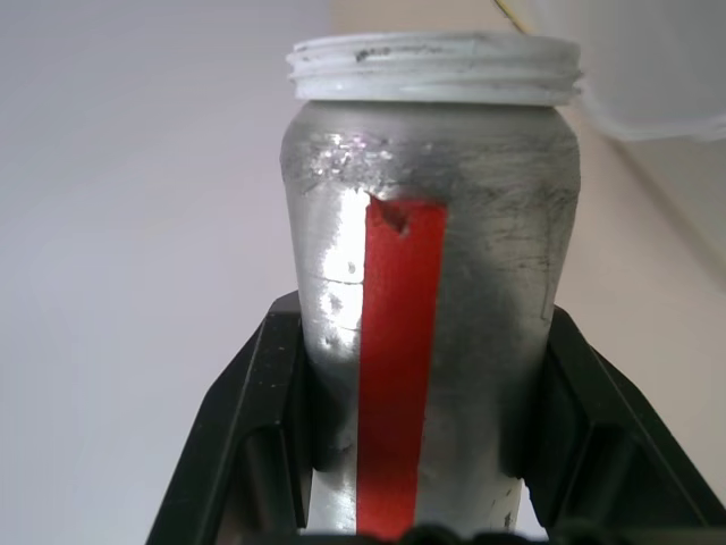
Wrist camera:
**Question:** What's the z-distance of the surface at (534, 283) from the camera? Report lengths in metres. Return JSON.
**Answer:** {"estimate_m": 0.061}

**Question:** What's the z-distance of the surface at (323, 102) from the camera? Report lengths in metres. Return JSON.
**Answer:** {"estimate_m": 0.062}

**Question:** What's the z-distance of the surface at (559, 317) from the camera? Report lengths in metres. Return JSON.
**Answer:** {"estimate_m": 0.079}

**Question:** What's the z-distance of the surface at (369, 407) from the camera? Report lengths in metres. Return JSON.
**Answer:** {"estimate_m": 0.065}

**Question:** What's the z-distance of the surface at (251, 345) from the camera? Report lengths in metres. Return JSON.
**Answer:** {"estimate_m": 0.072}

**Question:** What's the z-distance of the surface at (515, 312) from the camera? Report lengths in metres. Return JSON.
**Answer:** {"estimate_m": 0.061}

